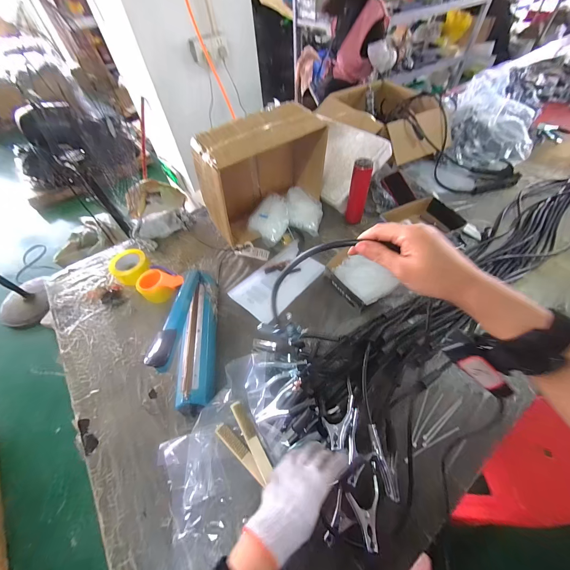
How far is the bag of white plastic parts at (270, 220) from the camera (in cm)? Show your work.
Edges: (284, 196), (255, 233)
True span ≈ 18.1 cm
Span in the image = √((284 - 255)² + (233 - 196)²) = 47 px
Focal length ≈ 250 px
Distance = focal length · true span / span in the image = 250 · 18.1 / 47 = 96.3 cm
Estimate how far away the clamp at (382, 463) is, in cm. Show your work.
Edges: (372, 423), (396, 502)
True span ≈ 16.7 cm
Span in the image = √((396 - 372)² + (502 - 423)²) = 83 px
Distance = focal length · true span / span in the image = 250 · 16.7 / 83 = 50.3 cm
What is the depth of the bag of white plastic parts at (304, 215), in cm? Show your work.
Edges: (290, 188), (317, 236)
True span ≈ 22.0 cm
Span in the image = √((317 - 290)² + (236 - 188)²) = 55 px
Distance = focal length · true span / span in the image = 250 · 22.0 / 55 = 100.0 cm
